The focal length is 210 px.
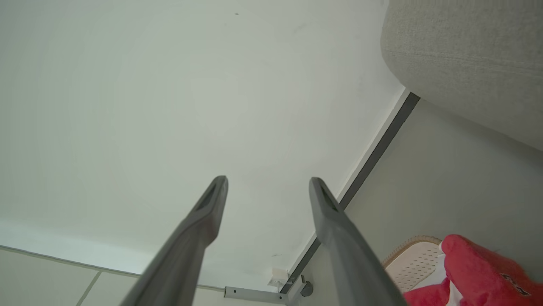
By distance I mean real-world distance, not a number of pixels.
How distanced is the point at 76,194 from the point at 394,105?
119.4cm

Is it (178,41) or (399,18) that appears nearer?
(399,18)

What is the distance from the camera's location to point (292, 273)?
1.08m

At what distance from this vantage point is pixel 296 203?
2.795ft

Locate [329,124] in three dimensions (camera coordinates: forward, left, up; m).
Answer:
(0.675, -0.195, 0.147)

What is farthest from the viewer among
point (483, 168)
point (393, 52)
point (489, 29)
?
point (483, 168)

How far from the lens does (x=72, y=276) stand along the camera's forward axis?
2.620 ft

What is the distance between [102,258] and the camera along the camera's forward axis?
910 millimetres

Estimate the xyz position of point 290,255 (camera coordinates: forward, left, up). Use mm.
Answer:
(1037, -101, -433)

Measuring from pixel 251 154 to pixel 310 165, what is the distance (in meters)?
0.22

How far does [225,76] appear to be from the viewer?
58.7 cm

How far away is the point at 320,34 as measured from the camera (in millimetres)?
540

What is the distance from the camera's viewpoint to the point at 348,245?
7.0 cm

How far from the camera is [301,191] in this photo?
821 millimetres

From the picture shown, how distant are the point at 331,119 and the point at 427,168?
30.7 cm

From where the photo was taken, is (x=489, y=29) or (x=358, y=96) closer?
(x=489, y=29)

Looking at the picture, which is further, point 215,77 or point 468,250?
point 215,77

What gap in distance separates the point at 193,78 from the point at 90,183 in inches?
22.85

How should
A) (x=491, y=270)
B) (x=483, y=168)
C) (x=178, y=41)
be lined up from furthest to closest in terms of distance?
(x=178, y=41), (x=483, y=168), (x=491, y=270)

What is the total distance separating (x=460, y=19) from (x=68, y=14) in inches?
31.31

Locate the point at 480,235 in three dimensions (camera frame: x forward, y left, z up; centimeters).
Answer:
(40.6, -43.8, -13.8)

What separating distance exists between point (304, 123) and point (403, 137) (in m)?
0.33

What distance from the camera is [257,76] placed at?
590 millimetres
